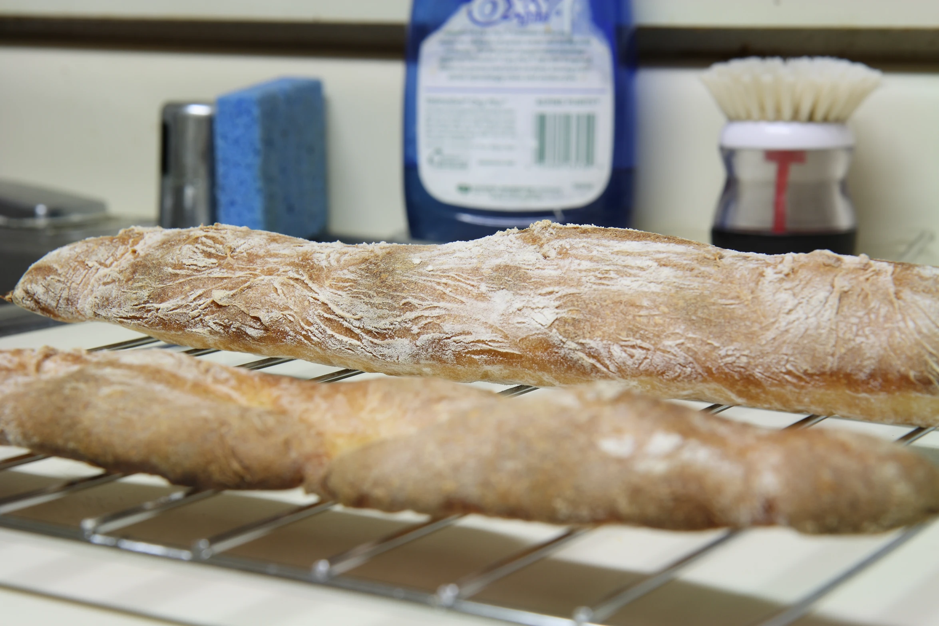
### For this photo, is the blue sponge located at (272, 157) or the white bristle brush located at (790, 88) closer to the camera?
white bristle brush

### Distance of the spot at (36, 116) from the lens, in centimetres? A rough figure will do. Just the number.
82

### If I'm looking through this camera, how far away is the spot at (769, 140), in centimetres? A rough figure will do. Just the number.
57

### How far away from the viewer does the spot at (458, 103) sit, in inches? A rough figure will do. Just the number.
25

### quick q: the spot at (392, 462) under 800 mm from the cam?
Yes.

